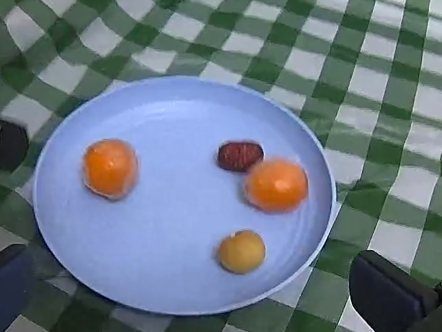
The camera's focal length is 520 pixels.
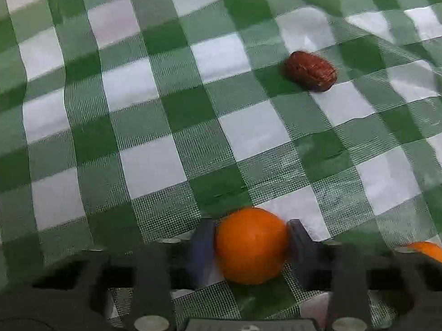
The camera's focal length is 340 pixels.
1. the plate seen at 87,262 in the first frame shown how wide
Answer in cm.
about 20 centimetres
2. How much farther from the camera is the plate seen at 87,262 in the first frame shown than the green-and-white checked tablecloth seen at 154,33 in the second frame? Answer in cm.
9 centimetres
